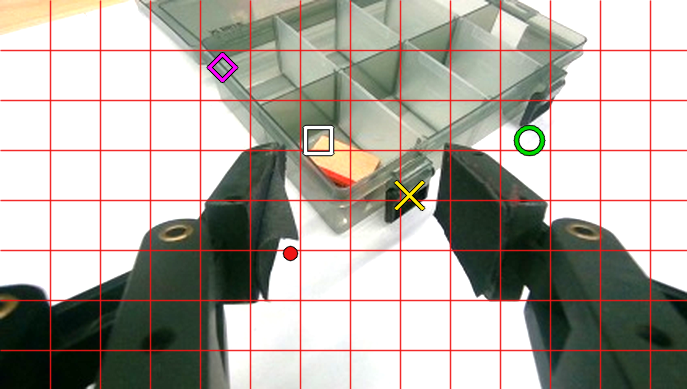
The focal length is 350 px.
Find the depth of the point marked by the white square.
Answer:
21.0 centimeters
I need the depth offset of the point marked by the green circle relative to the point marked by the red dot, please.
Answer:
5.3 centimeters
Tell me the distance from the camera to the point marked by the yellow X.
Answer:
16.7 centimeters
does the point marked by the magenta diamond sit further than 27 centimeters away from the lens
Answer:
No
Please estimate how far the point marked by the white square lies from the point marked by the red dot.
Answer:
7.3 centimeters
